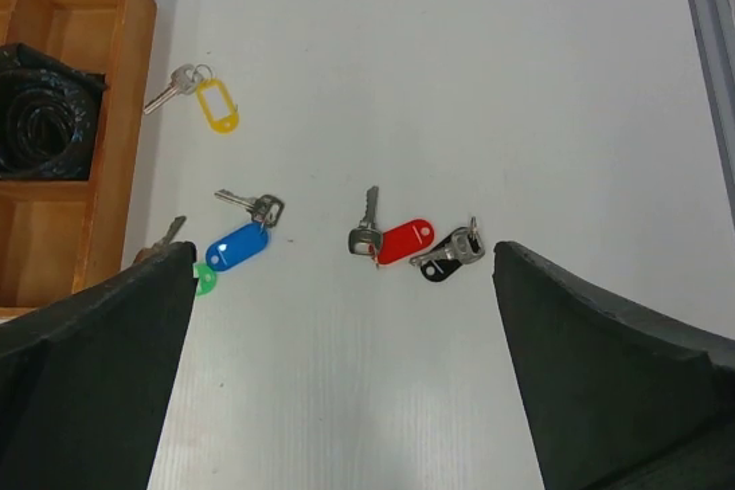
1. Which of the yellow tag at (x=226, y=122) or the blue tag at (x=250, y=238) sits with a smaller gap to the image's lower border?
The blue tag.
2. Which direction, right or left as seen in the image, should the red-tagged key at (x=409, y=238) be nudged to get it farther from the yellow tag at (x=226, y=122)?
Right.
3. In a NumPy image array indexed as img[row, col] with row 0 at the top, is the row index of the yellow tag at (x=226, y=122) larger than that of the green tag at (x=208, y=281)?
No.
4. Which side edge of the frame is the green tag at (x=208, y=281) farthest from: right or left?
Right.
